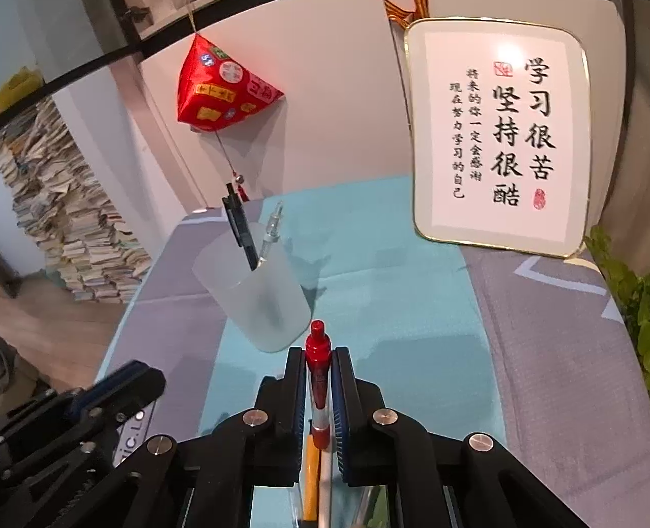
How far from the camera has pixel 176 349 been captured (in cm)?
30.6

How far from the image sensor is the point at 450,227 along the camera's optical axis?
31.1 cm

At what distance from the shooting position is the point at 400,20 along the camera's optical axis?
40.8 cm

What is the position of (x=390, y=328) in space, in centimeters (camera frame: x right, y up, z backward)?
(5.7, -5.6, -26.7)

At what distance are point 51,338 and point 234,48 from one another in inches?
70.28

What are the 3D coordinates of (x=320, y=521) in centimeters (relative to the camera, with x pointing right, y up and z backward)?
(-0.2, -17.3, -15.9)

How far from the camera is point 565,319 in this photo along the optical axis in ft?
0.715

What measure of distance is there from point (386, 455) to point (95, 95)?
31.05 inches

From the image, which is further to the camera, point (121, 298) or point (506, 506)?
point (121, 298)

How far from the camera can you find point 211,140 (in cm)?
63.3

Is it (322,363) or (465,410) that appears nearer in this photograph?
(322,363)

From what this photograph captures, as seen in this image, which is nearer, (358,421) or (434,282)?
(358,421)

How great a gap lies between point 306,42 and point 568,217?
0.503m

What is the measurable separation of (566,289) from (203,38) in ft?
2.202

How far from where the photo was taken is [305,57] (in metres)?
0.490

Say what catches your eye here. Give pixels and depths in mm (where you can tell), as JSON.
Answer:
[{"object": "loose pens", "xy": [315, 513], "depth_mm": 164}, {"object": "red-capped clear pen", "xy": [318, 376]}]

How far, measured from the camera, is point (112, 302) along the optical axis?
129.0cm

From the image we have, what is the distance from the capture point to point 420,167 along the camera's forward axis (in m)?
0.304
